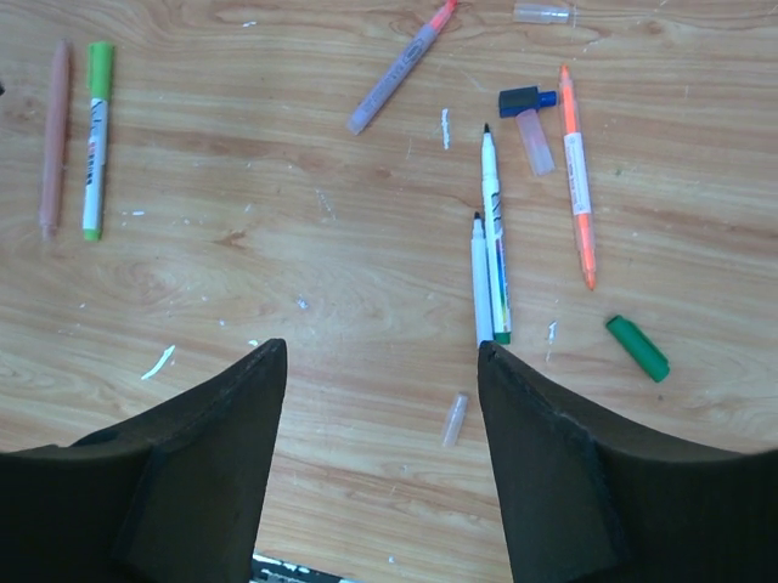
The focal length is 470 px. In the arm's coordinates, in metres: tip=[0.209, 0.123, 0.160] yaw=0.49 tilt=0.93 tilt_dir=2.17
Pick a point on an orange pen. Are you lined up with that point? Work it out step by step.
Orange pen: at (574, 142)
Going straight down, the gripper lands at: (412, 332)
Gap right in the image: about 0.098 m
Gap up in the image: about 0.112 m
Image right, in the arm's axes = (cos(yaw), sin(yaw)) = (cos(0.49), sin(0.49)) = (0.882, 0.471)
Image up, in the arm's axes = (-sin(yaw), cos(yaw)) = (-0.471, 0.882)
Move = gap right * image right + gap up * image up = 0.098 * (0.882, 0.471) + 0.112 * (-0.471, 0.882) = (0.034, 0.145) m
Goal = tip + move = (0.209, 0.123) + (0.034, 0.145) = (0.243, 0.268) m
Distance to move = sqrt(0.034^2 + 0.145^2) = 0.149 m
Lined up (within 0.02 m)? 0.149 >= 0.02, so no
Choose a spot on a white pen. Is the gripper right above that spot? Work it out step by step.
White pen: at (490, 185)
Going straight down, the gripper lands at: (412, 332)
Gap right in the image: about 0.049 m
Gap up in the image: about 0.088 m
Image right, in the arm's axes = (cos(yaw), sin(yaw)) = (cos(0.49), sin(0.49)) = (0.882, 0.471)
Image up, in the arm's axes = (-sin(yaw), cos(yaw)) = (-0.471, 0.882)
Move = gap right * image right + gap up * image up = 0.049 * (0.882, 0.471) + 0.088 * (-0.471, 0.882) = (0.002, 0.101) m
Goal = tip + move = (0.209, 0.123) + (0.002, 0.101) = (0.211, 0.224) m
Distance to move = sqrt(0.002^2 + 0.101^2) = 0.101 m
Lined up (within 0.02 m)? 0.101 >= 0.02, so no
